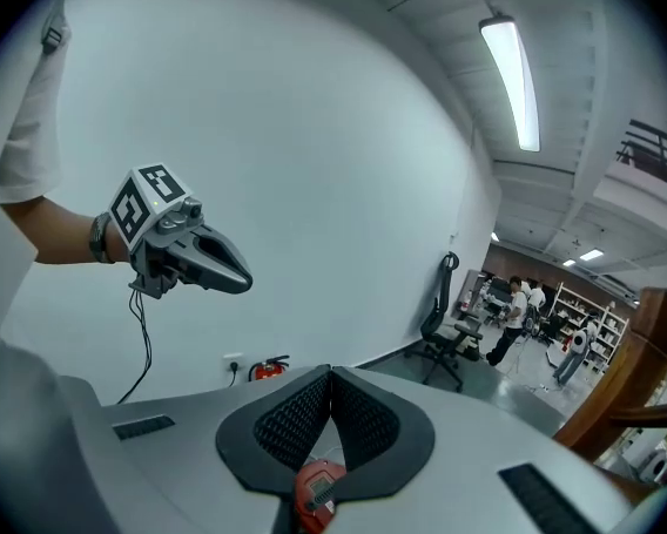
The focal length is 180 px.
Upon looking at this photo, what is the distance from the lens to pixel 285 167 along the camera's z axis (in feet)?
1.93

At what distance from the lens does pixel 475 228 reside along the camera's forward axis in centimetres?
182.3

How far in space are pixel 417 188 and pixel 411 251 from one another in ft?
1.39

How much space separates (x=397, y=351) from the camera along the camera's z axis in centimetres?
162.2

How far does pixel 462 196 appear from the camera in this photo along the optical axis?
139.1cm

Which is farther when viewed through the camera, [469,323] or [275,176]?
[469,323]

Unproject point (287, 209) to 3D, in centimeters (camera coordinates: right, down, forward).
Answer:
(-17.4, -21.9, 64.3)

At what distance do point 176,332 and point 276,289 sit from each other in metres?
0.45

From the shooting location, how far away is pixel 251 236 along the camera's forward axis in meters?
0.60

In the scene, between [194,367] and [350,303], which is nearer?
[194,367]

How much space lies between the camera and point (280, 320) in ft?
2.57

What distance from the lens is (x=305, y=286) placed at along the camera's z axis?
803 mm

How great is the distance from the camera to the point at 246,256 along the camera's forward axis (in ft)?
2.01

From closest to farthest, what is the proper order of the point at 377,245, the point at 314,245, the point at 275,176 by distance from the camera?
the point at 275,176 < the point at 314,245 < the point at 377,245

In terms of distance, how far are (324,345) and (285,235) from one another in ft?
2.29

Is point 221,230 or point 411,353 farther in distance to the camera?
point 411,353

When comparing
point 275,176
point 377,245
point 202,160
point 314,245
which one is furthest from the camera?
point 377,245

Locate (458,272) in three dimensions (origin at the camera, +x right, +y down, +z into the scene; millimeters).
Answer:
(1535, 56, 1911)

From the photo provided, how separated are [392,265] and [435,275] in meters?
0.70

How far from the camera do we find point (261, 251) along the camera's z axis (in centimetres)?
64.1

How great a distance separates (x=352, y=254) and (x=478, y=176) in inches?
73.12

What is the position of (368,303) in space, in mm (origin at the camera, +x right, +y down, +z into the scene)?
(220, 230, 1093)

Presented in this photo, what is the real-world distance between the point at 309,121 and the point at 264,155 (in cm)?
22.3
